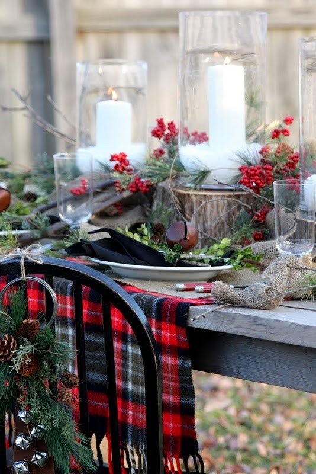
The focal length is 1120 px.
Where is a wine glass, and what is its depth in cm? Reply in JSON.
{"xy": [74, 187], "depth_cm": 242.9}
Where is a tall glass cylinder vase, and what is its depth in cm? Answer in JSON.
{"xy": [221, 91], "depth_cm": 240.1}
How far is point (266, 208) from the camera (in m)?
2.330
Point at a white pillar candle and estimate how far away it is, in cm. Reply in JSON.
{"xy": [226, 106], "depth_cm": 240.1}
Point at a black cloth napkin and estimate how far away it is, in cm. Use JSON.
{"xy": [122, 250], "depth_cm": 215.9}
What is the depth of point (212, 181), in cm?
240.8
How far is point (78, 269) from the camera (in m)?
1.830
